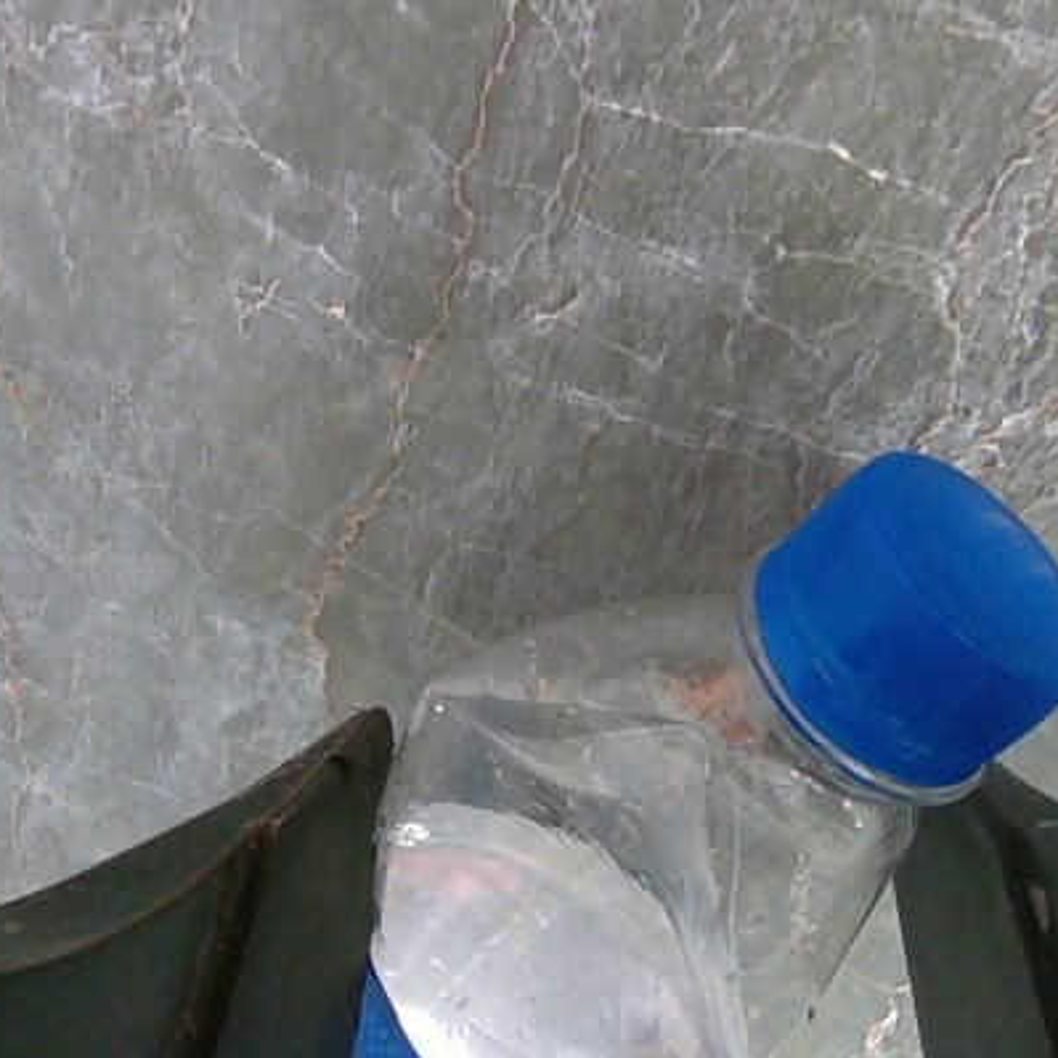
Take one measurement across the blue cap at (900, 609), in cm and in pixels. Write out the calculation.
Physical size ≈ 3.1 cm
Edge pixels: (815, 512), (1014, 739)
Size in pixels = √((1014 − 815)² + (739 − 512)²) = 302 px
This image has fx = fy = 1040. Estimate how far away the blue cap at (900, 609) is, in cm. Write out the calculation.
Depth = focal length × physical size / size in pixels = 1040 × 3.1 / 302 = 10.7 cm
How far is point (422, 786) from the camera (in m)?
0.126
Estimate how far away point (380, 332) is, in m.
0.135
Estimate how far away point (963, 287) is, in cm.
11.8
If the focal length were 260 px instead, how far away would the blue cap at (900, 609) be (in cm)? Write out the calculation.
Depth = focal length × physical size / size in pixels = 260 × 3.1 / 302 = 2.7 cm
